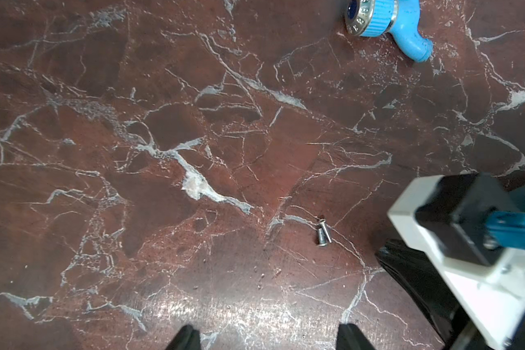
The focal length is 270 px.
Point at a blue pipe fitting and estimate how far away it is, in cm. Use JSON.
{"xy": [381, 12], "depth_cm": 23.4}
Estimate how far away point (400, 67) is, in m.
0.276
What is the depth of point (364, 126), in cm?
27.0
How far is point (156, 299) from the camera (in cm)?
24.2
